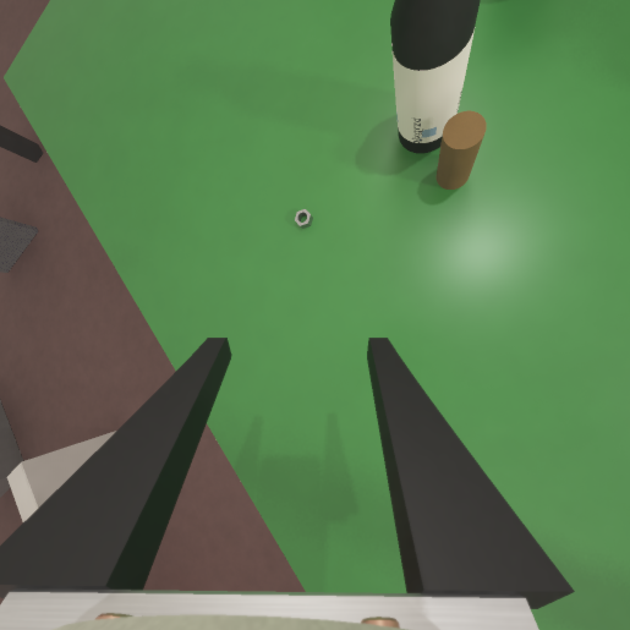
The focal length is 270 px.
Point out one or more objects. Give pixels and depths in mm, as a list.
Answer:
- cylinder (459, 148): 193 mm
- bottle (431, 51): 165 mm
- nut (300, 217): 293 mm

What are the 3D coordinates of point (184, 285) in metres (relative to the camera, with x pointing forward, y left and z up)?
(0.345, 0.161, 0.036)

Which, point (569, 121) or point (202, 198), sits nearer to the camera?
point (569, 121)

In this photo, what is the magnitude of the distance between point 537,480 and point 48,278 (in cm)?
246.4

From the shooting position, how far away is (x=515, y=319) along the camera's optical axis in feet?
0.735

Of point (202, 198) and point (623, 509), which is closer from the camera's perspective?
point (623, 509)

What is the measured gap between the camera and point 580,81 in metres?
0.219

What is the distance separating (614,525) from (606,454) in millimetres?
50

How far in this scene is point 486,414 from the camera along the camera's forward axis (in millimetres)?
227

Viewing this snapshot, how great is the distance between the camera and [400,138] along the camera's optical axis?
259 mm

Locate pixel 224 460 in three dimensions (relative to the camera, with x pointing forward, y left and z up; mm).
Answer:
(1268, 412, -667)

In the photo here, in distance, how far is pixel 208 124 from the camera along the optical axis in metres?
0.348

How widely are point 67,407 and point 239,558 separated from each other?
1305mm

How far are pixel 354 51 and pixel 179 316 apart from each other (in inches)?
13.83

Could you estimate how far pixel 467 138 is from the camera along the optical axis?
192mm

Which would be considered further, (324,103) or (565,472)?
(324,103)

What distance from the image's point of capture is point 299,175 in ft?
0.986

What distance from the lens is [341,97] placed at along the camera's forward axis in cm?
28.9
